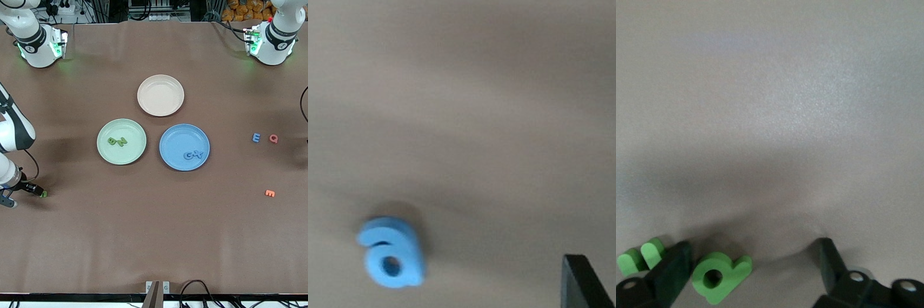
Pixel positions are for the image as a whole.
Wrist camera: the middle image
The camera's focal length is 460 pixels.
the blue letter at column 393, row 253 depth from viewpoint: 20.2 centimetres.
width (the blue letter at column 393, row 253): 2.6 centimetres.
